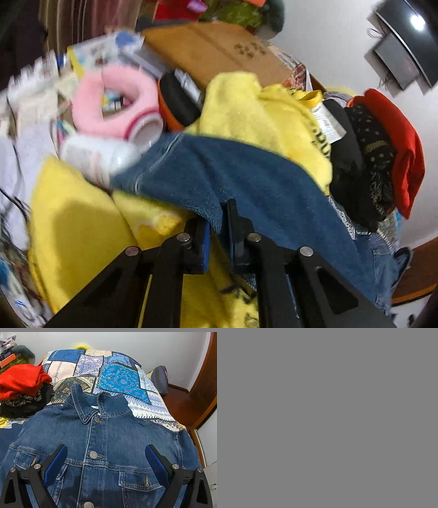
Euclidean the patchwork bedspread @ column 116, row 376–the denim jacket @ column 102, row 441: 14.8 inches.
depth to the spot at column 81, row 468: 6.3 inches.
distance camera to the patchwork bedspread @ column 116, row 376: 18.7 inches.
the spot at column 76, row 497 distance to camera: 4.6 inches.
